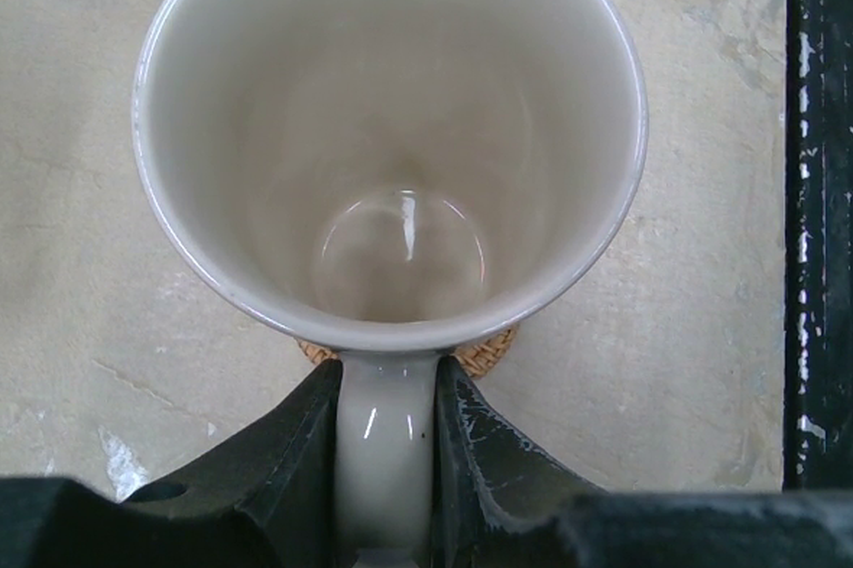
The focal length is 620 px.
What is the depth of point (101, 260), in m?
0.248
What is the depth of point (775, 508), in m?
0.032
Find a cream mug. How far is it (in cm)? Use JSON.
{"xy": [391, 135], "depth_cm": 17.0}
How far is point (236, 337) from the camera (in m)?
0.243
